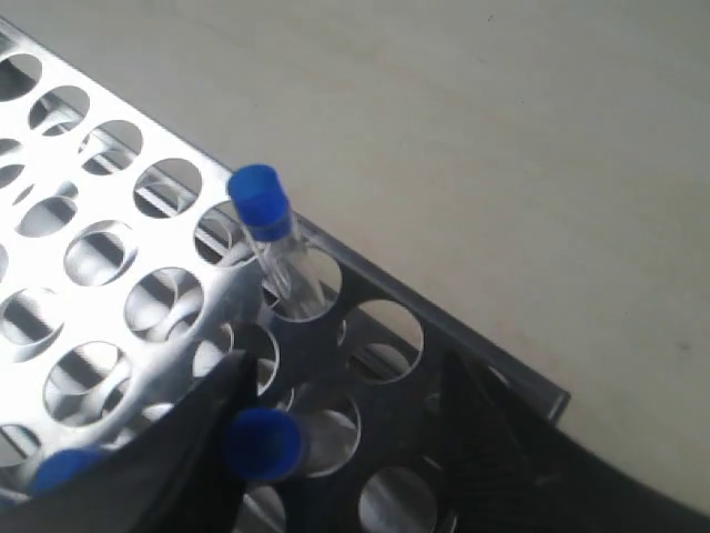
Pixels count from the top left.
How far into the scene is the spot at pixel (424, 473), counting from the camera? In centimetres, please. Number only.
12.1

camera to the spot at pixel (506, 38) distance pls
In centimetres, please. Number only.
31.1

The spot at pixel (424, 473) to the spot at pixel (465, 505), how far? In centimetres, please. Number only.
2.1

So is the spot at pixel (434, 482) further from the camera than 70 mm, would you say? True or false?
True.

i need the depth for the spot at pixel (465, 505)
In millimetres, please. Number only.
101

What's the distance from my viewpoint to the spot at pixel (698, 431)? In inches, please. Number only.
8.1

